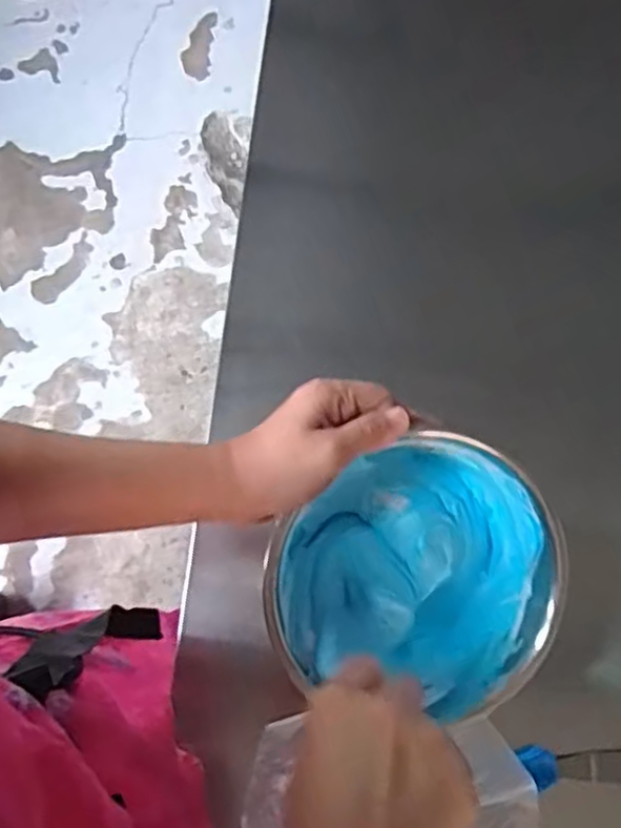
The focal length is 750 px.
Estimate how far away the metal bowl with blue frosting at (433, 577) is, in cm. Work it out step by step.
Edge pixels: (263, 577), (567, 577)
Actual span: about 17.8 cm
Span in pixels = 567 - 263 = 304 px
Distance from the camera = focal length * actual span / span in pixels = 750 * 17.8 / 304 = 43.9 cm
